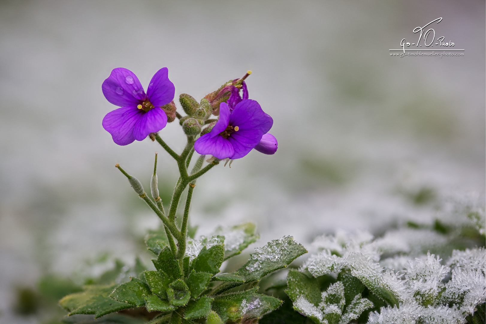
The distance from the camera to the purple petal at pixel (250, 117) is 10.0 centimeters.
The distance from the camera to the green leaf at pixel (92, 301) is 12.1 centimeters.
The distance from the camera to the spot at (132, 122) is 10.0 centimeters.
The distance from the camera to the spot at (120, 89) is 10.2 centimeters.
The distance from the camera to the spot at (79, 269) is 16.1 centimeters.
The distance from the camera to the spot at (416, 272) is 11.5 centimeters.
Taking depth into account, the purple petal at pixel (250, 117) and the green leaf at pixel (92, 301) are 6.9 centimeters apart.
